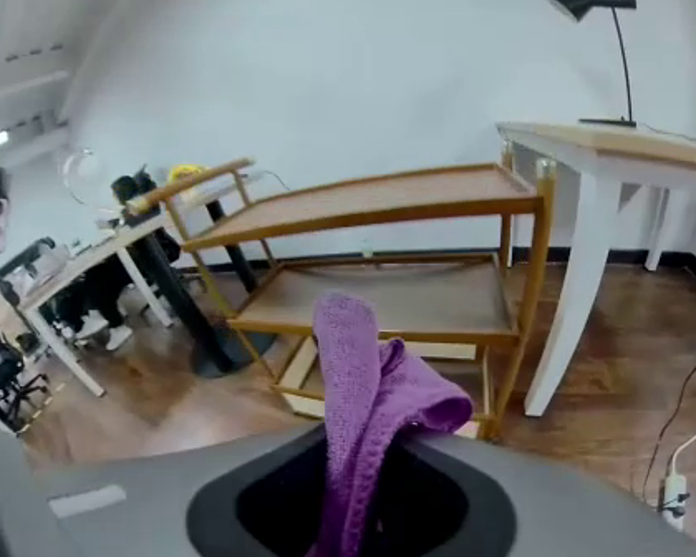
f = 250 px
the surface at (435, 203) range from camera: 11.3 inches
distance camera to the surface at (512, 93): 32.4 inches
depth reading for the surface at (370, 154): 48.3 inches
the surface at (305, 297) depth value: 24.2 inches
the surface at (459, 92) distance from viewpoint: 36.0 inches
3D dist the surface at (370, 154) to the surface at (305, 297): 37.0 inches
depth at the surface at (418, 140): 43.2 inches
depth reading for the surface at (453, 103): 37.5 inches
